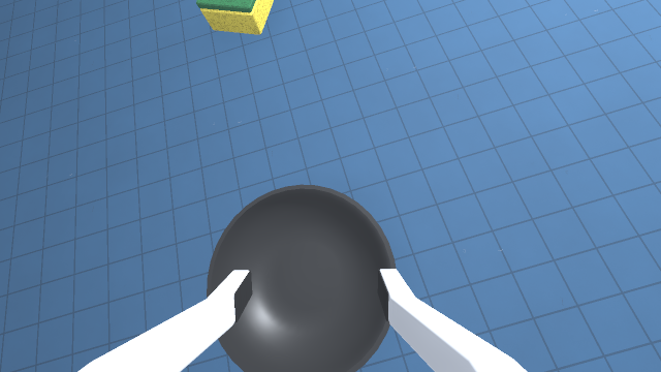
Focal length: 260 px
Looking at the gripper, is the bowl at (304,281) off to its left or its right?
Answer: left
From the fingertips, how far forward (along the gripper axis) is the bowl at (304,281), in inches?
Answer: 2
